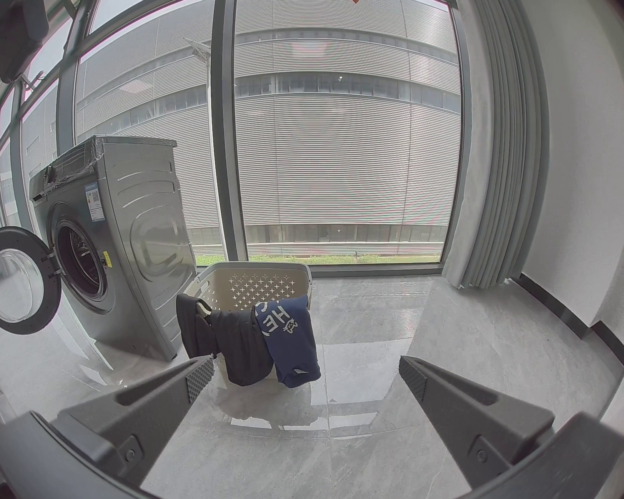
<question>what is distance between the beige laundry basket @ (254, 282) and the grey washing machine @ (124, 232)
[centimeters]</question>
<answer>47.8 cm</answer>
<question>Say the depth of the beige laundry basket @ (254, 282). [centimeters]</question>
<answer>73.2 cm</answer>
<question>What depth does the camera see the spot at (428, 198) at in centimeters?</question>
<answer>120.4 cm</answer>
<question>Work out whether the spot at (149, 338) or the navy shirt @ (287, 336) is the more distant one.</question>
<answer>The spot at (149, 338)</answer>
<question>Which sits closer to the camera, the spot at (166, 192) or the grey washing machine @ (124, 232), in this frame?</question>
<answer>The grey washing machine @ (124, 232)</answer>
